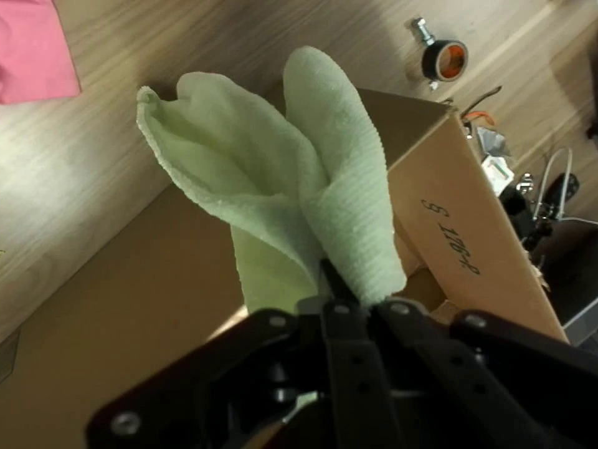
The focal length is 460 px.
<question>How far off is the spot at column 432, row 153 from whoever took this picture in m?</question>
<answer>Approx. 0.360m</answer>
<question>What is the Euclidean distance between the spot at column 360, row 401 and the spot at column 377, row 384 in m?</question>
<answer>Approx. 0.007m</answer>
<question>Which one is less deep in the scene, the spot at column 42, row 258 or the spot at column 377, row 384?</question>
<answer>The spot at column 377, row 384</answer>
<question>Taking the spot at column 360, row 401 as the closer one, how much farther is the spot at column 575, row 337 in m?</question>
<answer>Approx. 0.849m</answer>
<question>Does the spot at column 228, row 264 fall at a range of less than 0.2m from the camera? Return a boolean.</question>
<answer>False</answer>
